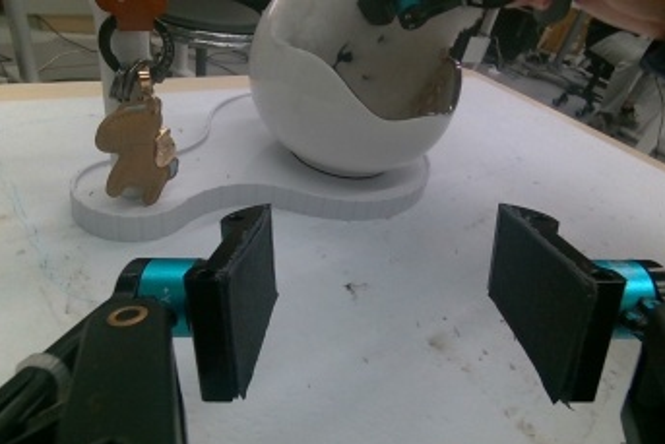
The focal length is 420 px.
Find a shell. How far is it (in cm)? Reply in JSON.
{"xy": [344, 117], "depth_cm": 23.1}
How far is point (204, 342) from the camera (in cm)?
7.6
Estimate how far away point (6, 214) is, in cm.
20.5
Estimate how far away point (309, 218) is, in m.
0.262
